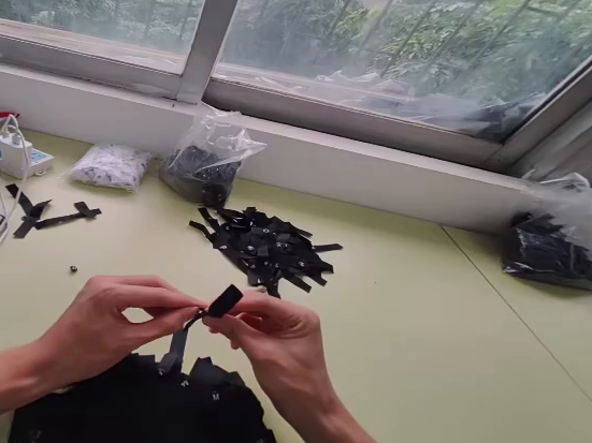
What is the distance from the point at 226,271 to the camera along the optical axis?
0.482m

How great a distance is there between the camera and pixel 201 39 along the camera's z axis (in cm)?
48.2

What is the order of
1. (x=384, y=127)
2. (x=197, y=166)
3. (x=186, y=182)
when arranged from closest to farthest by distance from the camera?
1. (x=197, y=166)
2. (x=186, y=182)
3. (x=384, y=127)

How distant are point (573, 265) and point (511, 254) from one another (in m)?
0.075

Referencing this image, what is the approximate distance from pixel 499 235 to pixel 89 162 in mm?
824

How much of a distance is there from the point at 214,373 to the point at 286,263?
0.658 feet

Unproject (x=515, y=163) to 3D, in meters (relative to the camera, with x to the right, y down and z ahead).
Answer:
(0.441, -0.172, 0.847)

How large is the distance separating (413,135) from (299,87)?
310 mm

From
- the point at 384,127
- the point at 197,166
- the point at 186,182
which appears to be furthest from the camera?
the point at 384,127

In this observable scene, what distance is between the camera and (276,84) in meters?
0.825

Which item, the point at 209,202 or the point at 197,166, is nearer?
the point at 197,166

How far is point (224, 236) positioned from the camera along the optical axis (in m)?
0.515

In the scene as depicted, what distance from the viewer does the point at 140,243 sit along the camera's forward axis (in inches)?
17.79

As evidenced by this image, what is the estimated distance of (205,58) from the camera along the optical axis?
51.2cm

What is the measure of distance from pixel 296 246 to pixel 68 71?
602 mm

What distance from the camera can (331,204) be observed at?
81.8 cm

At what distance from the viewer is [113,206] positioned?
0.474 meters

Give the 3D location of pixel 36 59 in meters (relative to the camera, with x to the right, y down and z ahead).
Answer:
(-0.490, -0.402, 0.474)

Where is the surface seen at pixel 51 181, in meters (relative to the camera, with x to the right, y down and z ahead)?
(-0.378, -0.069, 0.453)

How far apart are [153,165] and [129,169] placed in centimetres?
7.6

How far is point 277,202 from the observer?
783 mm

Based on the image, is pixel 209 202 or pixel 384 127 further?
pixel 384 127
